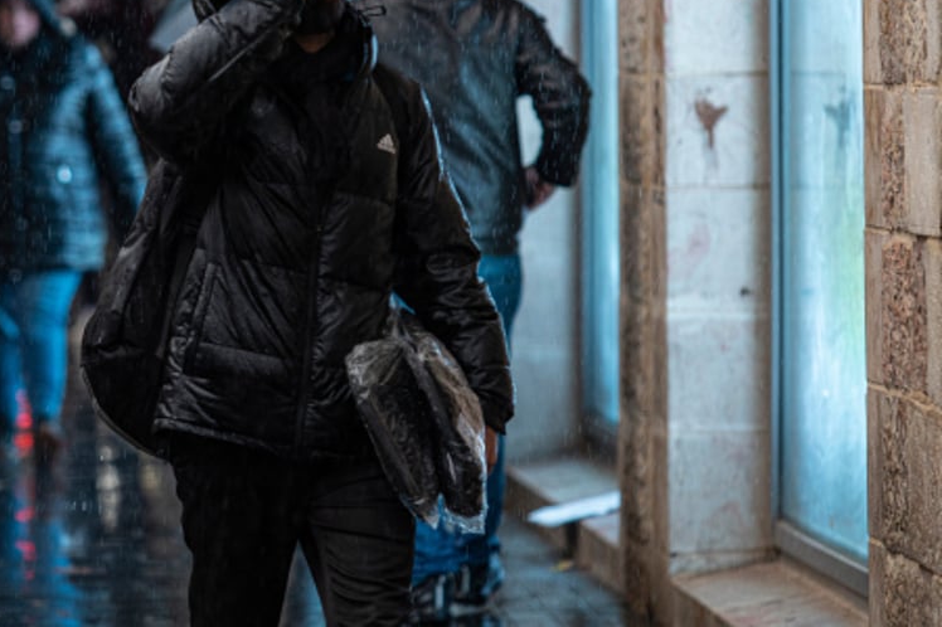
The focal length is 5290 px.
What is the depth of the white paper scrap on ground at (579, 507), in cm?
1639.1
